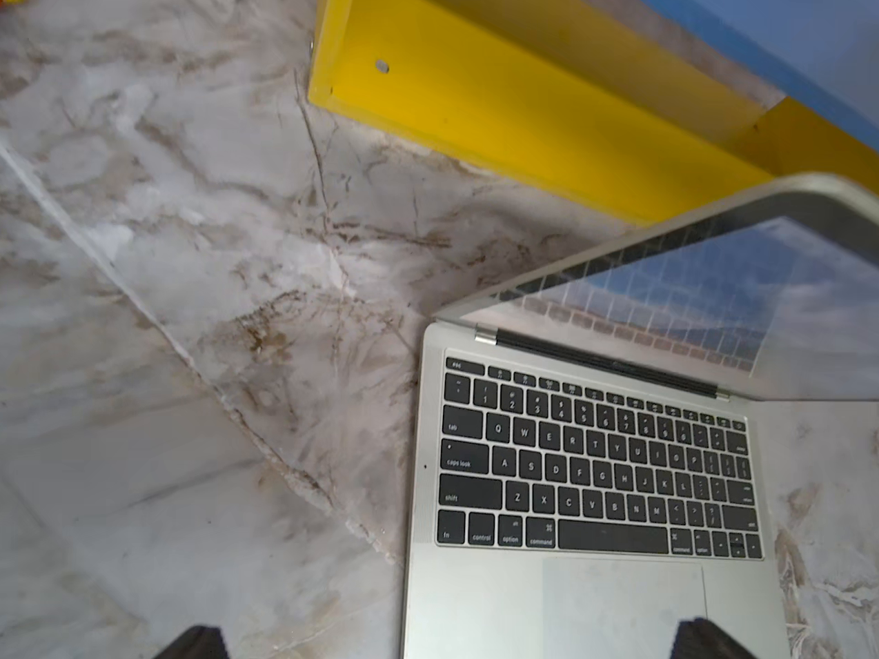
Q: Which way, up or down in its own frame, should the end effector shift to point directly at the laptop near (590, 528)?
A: Down
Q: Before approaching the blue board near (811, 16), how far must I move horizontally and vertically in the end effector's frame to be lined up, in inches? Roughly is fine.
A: 8in to the right, then 6in up
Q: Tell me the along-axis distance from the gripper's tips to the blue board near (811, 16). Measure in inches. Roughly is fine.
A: Approximately 11in
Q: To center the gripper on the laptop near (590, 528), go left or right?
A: Right
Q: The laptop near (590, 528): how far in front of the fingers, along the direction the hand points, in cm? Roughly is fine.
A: Approximately 16cm
